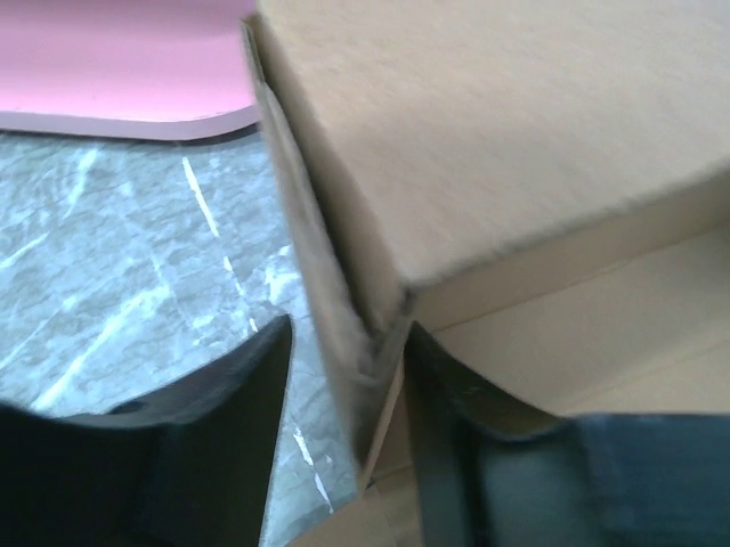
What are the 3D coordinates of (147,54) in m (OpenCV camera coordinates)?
(-0.134, -0.138, 0.275)

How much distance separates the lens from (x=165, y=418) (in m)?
0.07

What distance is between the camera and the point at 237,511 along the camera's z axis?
0.298 feet

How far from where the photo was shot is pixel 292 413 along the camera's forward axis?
0.710 feet

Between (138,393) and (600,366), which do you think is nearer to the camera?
(138,393)

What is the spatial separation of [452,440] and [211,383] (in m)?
0.05

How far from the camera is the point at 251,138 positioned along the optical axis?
29.0cm

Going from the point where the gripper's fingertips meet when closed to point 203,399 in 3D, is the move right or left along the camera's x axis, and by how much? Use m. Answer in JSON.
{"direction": "left", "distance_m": 0.023}

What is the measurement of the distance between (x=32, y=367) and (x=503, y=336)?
0.775 ft

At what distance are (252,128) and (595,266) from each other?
23.1 cm

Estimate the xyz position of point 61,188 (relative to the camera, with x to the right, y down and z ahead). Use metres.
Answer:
(-0.178, -0.052, 0.259)

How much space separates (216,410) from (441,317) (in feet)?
0.56

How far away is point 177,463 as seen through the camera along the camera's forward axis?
0.202ft

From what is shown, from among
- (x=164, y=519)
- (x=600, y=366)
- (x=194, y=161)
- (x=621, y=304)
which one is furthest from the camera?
(x=194, y=161)

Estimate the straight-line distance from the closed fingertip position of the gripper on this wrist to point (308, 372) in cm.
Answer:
8.6

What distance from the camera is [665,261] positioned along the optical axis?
0.881 feet

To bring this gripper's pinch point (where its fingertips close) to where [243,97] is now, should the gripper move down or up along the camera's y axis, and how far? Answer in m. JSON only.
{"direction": "up", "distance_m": 0.126}

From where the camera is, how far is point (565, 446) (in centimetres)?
3.7

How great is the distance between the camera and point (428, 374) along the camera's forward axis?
0.319 ft

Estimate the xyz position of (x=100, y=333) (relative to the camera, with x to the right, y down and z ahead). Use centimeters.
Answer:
(-13.3, 2.9, 22.4)

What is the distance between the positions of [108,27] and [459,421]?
1.087ft

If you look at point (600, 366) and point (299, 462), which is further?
point (600, 366)

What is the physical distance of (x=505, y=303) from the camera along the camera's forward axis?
0.804 ft

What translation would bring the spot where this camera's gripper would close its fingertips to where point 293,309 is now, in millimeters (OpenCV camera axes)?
(-32, 0, 91)

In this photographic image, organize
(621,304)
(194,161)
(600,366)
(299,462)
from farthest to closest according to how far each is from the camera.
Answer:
(194,161), (621,304), (600,366), (299,462)

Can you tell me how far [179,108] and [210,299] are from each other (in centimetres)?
11.5

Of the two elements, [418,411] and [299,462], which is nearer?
[418,411]
